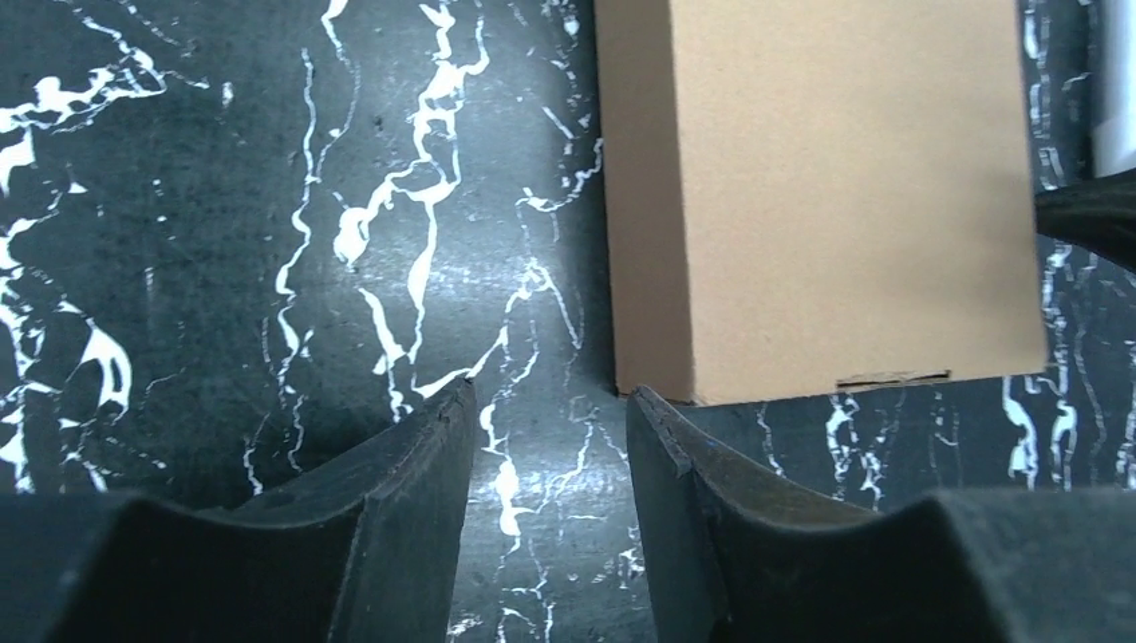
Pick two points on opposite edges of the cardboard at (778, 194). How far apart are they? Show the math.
True size ≈ 18.8 cm
Edges: (606, 205), (1029, 179)
Size in pixels = sqrt((1029 - 606)^2 + (205 - 179)^2) = 424 px
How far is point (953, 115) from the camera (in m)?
0.238
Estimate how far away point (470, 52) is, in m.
0.233
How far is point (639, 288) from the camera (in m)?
0.221
